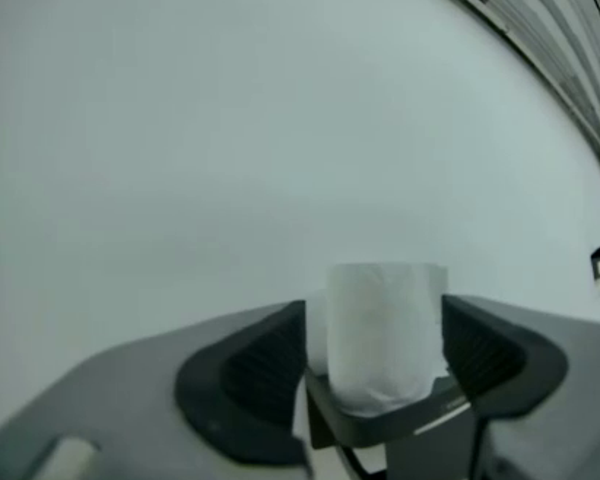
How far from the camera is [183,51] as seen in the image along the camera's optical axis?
24.4cm

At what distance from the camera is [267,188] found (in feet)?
0.821

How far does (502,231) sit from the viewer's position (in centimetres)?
34.0

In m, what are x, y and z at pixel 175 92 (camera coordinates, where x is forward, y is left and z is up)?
(0.237, 0.168, 0.172)

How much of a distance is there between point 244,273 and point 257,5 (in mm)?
463

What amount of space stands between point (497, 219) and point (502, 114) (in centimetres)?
44.9

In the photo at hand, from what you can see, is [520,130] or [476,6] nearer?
[520,130]

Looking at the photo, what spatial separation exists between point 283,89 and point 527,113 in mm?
1077

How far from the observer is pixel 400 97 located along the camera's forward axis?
0.323m

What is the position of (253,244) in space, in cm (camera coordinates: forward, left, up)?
(24.0, 4.9, -0.5)

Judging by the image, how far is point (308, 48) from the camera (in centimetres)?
29.1

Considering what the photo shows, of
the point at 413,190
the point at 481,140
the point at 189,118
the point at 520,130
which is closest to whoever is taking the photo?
the point at 189,118

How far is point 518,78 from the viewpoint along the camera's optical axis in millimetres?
595

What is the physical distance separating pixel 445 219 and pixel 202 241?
1.125 feet

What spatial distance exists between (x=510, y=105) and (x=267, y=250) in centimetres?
95.6

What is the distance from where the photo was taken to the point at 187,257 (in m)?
0.226

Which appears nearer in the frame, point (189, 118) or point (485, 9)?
point (189, 118)

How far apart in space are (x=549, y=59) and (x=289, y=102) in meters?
2.412

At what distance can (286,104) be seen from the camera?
0.268 metres

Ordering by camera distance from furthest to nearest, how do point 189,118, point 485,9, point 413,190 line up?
point 485,9 → point 413,190 → point 189,118

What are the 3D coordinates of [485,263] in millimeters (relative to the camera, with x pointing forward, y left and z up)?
(315, -329, -60)

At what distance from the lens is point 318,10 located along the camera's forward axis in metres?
0.315

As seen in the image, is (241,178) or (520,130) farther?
(520,130)
